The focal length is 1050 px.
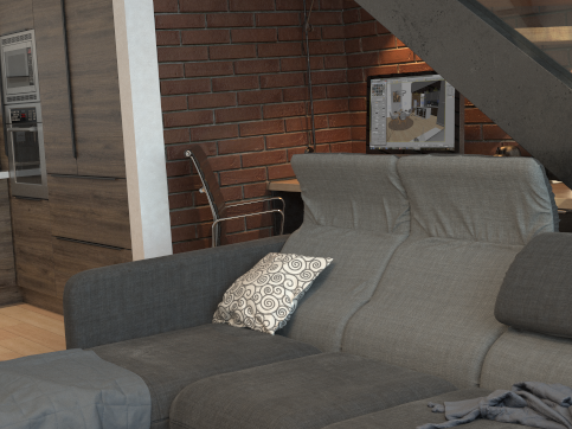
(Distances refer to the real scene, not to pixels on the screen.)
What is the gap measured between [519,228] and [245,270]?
1230 millimetres

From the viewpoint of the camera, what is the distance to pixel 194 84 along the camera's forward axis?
541 centimetres

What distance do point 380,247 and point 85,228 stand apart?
8.42 ft

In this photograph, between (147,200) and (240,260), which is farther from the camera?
(147,200)

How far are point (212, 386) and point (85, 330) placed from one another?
0.83 meters

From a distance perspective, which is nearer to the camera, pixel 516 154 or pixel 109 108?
pixel 516 154

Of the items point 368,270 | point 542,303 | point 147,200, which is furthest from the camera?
point 147,200

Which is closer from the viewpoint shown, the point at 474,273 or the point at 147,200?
the point at 474,273

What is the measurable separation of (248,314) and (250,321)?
0.03 metres

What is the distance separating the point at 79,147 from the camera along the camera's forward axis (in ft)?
19.0

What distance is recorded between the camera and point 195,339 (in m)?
3.66

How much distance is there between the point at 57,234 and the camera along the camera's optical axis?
6187mm

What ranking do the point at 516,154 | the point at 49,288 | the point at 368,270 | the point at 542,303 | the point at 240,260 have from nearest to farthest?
1. the point at 542,303
2. the point at 368,270
3. the point at 240,260
4. the point at 516,154
5. the point at 49,288

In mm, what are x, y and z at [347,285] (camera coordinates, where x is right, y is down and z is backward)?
(218, 247, -3732)

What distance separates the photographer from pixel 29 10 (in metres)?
6.16

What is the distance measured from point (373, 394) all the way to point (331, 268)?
102 cm

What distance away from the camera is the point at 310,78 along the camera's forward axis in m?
5.74

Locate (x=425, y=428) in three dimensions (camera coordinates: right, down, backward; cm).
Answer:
(33, 50, -252)

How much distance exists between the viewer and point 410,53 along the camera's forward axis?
18.0 ft

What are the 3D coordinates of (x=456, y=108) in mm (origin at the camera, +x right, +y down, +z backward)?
(825, -512, -5032)

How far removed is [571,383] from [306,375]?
0.77m

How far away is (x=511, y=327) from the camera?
3.05 m

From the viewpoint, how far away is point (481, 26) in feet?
11.2
